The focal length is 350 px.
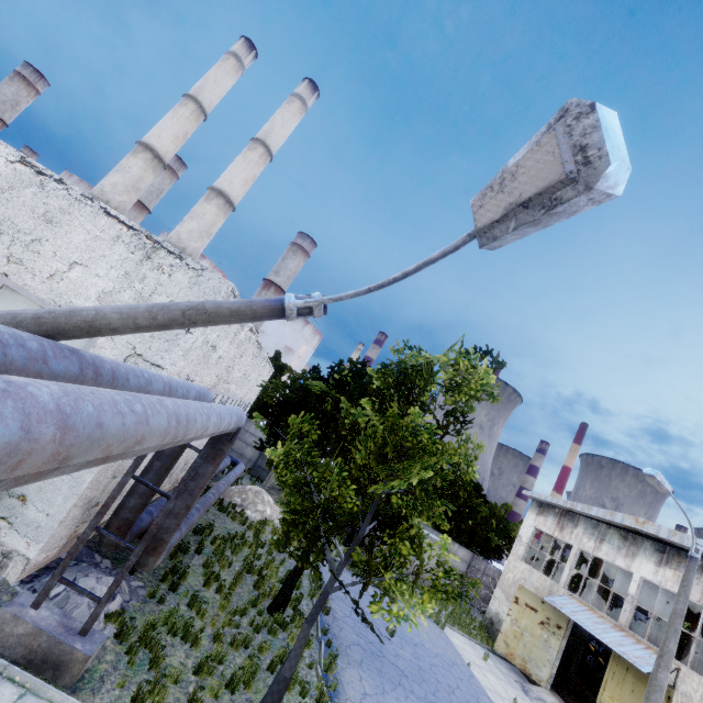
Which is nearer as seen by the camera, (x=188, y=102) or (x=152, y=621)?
(x=152, y=621)

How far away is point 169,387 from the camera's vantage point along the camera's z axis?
5777 millimetres

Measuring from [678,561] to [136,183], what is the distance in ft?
141

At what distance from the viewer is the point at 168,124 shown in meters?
30.0

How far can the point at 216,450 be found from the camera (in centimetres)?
889

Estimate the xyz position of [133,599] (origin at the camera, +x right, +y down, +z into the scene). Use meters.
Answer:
(-5.51, 6.27, 8.89)

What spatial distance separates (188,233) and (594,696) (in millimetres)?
44106

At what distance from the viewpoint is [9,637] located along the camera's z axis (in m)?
6.07

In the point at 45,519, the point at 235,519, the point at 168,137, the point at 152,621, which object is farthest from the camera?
the point at 168,137

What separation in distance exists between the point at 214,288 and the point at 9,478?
26.7 feet

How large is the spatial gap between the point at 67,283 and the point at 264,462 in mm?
23233

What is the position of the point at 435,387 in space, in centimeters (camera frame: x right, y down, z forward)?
(241, 102, 1009)

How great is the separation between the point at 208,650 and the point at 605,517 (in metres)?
22.2

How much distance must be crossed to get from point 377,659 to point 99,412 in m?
15.5

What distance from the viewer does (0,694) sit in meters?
5.48

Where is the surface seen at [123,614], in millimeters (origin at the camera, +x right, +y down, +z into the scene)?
(-5360, 6186, 8266)

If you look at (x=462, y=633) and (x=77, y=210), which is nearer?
(x=77, y=210)

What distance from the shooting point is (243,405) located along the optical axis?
23797mm

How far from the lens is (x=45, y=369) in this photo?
2898mm

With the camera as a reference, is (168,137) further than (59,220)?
Yes

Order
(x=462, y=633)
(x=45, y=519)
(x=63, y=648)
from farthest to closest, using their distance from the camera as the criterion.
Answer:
(x=462, y=633), (x=45, y=519), (x=63, y=648)

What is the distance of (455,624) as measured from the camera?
70.6 ft

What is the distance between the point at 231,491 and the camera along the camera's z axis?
20.8m
